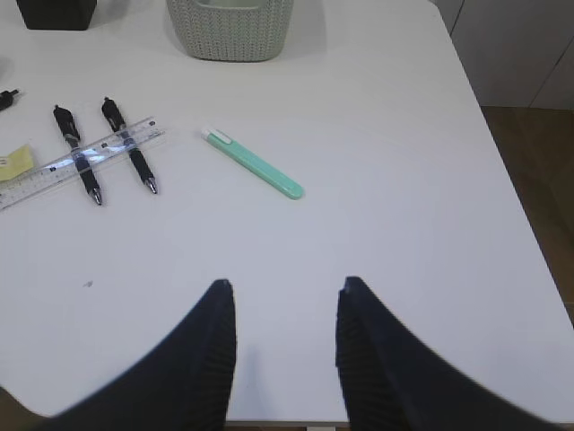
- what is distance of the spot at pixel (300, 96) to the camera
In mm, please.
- Approximately 515 millimeters
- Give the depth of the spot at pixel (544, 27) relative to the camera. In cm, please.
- Approximately 140.2 centimeters
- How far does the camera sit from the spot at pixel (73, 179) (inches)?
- Approximately 16.3 inches
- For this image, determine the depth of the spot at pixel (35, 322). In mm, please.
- Approximately 332 millimeters
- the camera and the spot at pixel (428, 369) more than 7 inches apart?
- No
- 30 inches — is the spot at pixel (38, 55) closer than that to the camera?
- Yes
